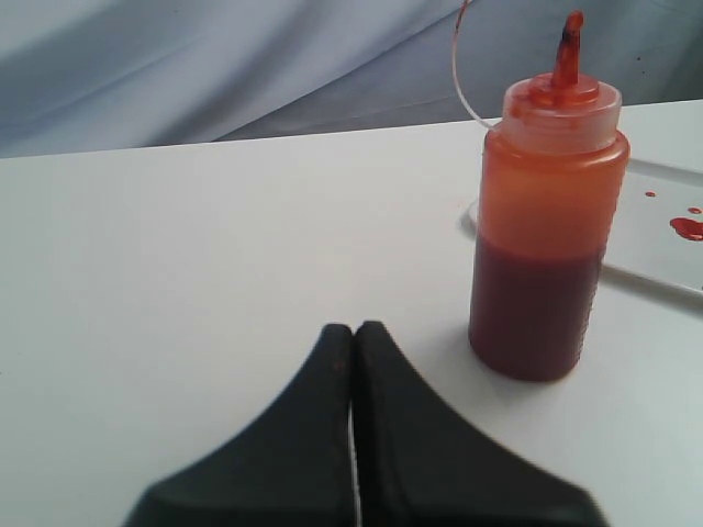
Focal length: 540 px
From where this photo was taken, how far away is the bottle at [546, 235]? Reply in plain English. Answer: The estimated depth of the bottle at [546, 235] from the camera is 286 millimeters.
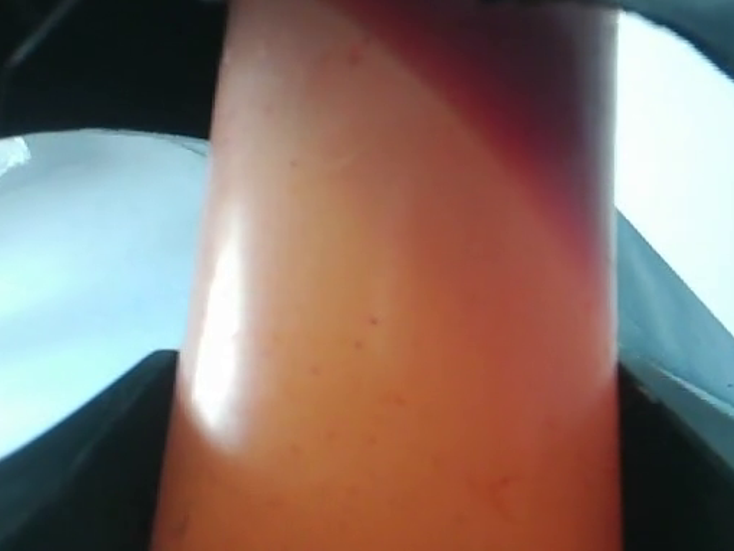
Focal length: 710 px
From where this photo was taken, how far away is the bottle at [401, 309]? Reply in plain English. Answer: The estimated depth of the bottle at [401, 309] from the camera is 83 millimeters.
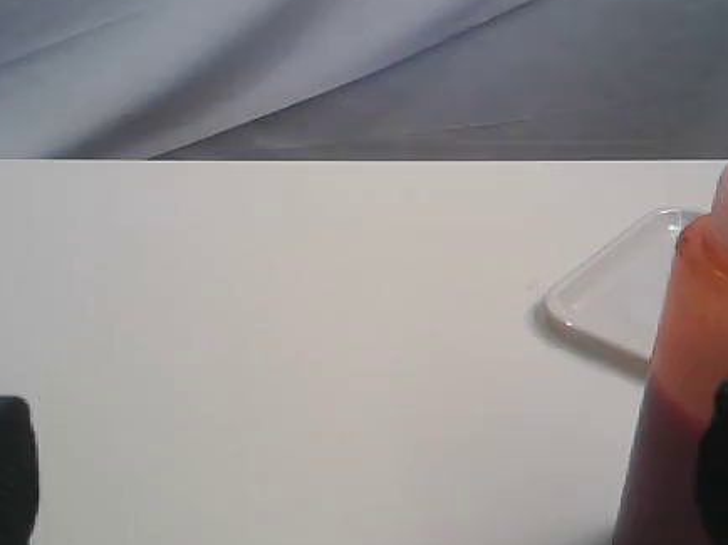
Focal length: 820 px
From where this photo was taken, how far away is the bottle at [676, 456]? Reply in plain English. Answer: The estimated depth of the bottle at [676, 456] from the camera is 292 millimeters.
